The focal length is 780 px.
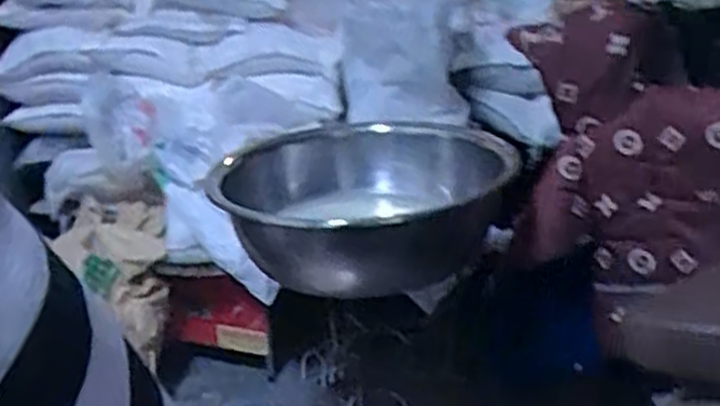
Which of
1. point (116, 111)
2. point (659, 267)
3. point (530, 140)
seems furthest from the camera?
point (116, 111)

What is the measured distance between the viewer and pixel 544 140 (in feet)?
6.496

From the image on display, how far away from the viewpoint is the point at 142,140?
2184 mm

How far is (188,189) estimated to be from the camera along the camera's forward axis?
2.073 meters

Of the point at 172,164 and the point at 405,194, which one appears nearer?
the point at 405,194

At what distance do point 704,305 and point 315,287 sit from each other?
2.155 feet

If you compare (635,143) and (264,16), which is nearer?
(635,143)

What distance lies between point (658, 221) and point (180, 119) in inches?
51.85

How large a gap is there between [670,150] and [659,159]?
0.086ft

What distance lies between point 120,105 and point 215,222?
19.50 inches

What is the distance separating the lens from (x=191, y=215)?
82.67 inches

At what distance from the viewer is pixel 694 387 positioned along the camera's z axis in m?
1.003

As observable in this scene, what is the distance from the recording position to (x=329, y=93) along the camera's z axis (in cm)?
228.0

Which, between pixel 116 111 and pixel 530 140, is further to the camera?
pixel 116 111

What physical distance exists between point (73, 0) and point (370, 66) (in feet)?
3.290

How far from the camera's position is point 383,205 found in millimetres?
1682

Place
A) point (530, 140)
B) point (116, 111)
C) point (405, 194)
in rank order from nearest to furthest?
point (405, 194), point (530, 140), point (116, 111)

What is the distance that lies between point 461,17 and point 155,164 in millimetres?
954

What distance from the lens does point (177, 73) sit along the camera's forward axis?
226.3 centimetres

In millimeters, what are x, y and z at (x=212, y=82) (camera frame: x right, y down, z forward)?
(-425, -347, 2257)

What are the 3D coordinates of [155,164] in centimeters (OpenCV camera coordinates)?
(-56.3, -10.6, 215.6)

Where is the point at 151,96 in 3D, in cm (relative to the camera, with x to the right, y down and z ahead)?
(-60.0, -30.6, 224.8)

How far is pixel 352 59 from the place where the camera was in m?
2.203
